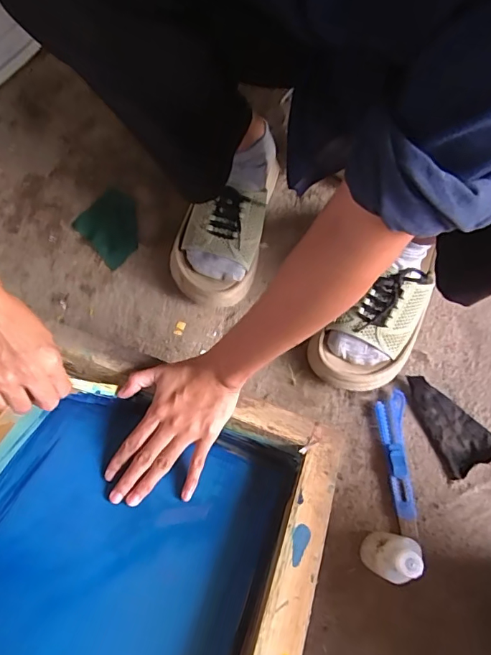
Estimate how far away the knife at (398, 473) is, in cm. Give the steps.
Opposite edges: (388, 391), (403, 535)
Real size across the line of sight ≈ 15.5 cm
Size in the image = √((403 − 388)² + (535 − 391)²) = 145 px
Focal length ≈ 470 px
Distance = focal length × real size / size in the image = 470 × 15.5 / 145 = 50.2 cm
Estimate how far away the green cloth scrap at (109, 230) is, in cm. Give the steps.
Opposite edges: (93, 202), (135, 250)
Real size across the line of sight ≈ 8.2 cm
Size in the image = √((135 − 93)² + (250 − 202)²) = 64 px
Distance = focal length × real size / size in the image = 470 × 8.2 / 64 = 60.2 cm
